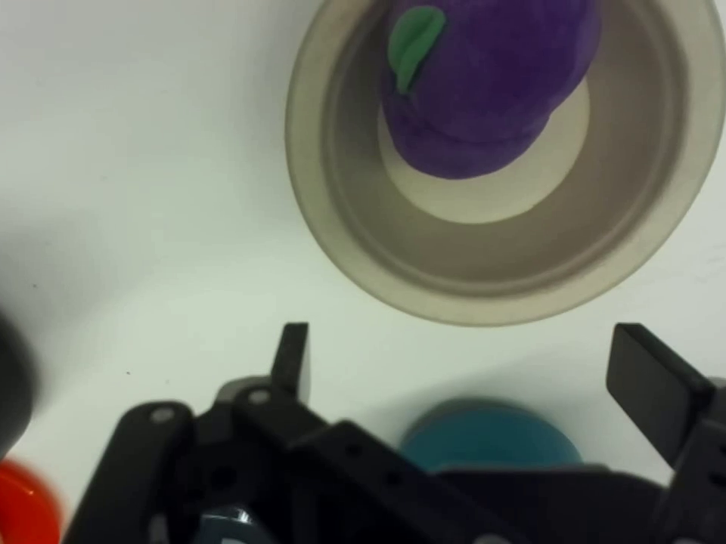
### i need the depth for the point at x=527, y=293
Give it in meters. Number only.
0.239

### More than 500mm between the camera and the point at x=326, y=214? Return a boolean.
False

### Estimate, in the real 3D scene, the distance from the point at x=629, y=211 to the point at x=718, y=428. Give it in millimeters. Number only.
146

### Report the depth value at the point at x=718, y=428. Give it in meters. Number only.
0.098

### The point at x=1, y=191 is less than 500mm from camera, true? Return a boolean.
True

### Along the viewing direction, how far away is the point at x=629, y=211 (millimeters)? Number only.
227

